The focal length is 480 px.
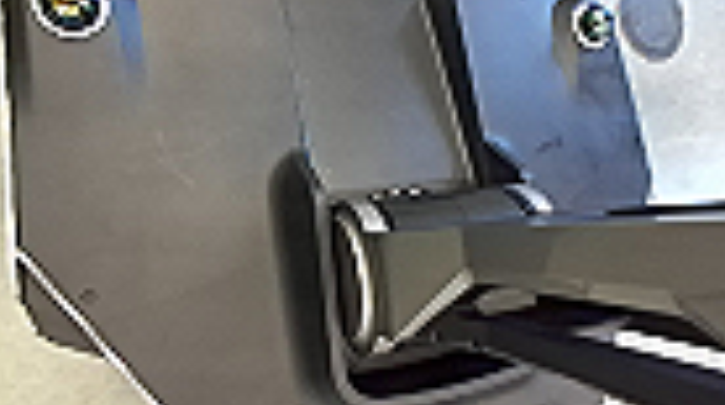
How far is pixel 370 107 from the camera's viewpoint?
0.500 metres

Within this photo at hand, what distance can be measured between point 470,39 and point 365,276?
31.5 cm

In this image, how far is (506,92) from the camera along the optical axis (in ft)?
1.722

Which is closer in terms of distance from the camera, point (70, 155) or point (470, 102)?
point (70, 155)

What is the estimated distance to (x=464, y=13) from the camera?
0.527 meters

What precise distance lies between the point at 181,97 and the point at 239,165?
74 millimetres

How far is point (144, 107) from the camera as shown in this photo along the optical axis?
0.396 meters

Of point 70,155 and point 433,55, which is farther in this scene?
point 433,55

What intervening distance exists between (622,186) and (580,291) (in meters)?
0.415

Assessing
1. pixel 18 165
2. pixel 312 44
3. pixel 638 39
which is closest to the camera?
pixel 18 165

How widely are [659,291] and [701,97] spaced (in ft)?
3.736

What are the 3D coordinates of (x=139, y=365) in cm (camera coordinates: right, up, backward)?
(-16.7, -12.3, -35.5)

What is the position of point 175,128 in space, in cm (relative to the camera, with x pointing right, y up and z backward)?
(-15.4, 6.1, -39.9)

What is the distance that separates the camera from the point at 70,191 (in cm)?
36.8

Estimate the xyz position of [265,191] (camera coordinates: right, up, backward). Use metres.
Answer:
(-0.083, 0.009, -0.407)

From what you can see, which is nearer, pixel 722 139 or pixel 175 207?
pixel 175 207

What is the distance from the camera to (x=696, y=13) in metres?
1.113

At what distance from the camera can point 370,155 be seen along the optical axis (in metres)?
0.484

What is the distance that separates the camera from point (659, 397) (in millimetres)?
210

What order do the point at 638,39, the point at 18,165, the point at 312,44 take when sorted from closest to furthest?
1. the point at 18,165
2. the point at 312,44
3. the point at 638,39

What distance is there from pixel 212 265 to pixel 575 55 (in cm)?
47.2

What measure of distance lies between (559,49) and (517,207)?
267 mm

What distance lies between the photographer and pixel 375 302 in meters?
0.335
